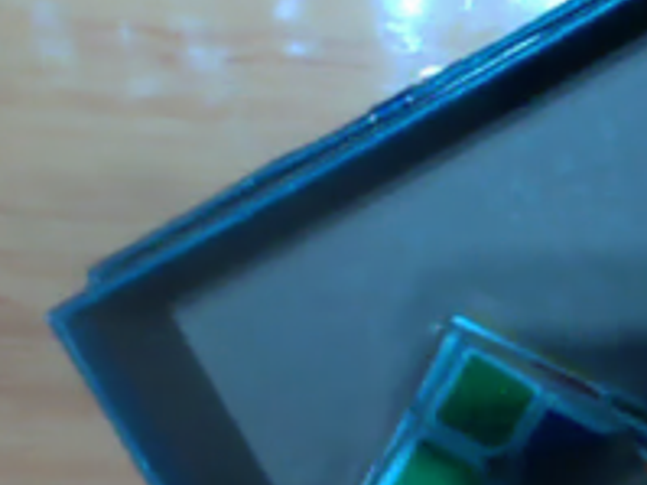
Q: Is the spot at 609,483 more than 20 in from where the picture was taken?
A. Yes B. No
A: B
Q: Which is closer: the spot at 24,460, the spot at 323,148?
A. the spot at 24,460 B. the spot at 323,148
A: B
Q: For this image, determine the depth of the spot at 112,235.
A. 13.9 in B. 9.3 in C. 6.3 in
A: A
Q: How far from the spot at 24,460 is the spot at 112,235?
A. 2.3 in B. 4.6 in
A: A
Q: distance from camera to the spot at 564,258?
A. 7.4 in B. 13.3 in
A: B
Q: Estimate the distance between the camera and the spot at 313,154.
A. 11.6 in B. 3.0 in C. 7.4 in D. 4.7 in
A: A
